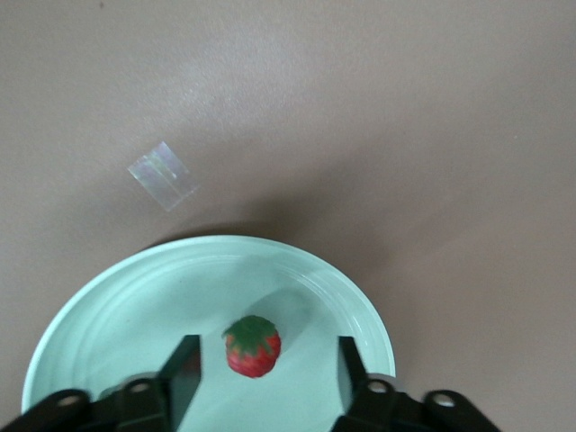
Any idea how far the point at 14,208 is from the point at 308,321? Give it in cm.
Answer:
Straight line: 16.7 cm.
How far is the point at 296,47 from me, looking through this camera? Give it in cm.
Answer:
It's roughly 18.1 cm from the lens.
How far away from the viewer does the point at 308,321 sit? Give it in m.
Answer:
It's about 0.208 m away.
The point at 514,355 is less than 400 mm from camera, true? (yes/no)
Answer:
Yes.
